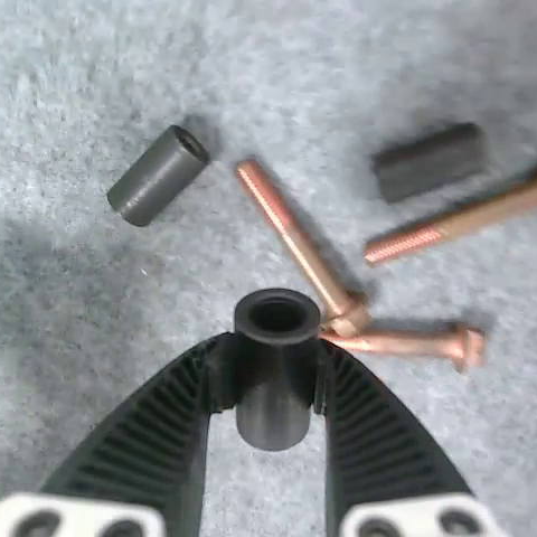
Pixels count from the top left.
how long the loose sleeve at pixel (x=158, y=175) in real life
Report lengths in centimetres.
Somewhere around 3.7 centimetres.
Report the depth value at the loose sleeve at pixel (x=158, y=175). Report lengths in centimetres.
About 16.8 centimetres.
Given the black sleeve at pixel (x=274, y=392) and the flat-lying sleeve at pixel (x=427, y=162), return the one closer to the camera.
Looks like the black sleeve.
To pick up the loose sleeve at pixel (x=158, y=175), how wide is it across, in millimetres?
Looks like 17 millimetres.
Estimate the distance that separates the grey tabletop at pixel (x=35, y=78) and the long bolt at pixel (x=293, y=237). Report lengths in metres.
approx 0.103 metres
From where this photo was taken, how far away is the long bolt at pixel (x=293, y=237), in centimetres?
Around 18.3 centimetres.
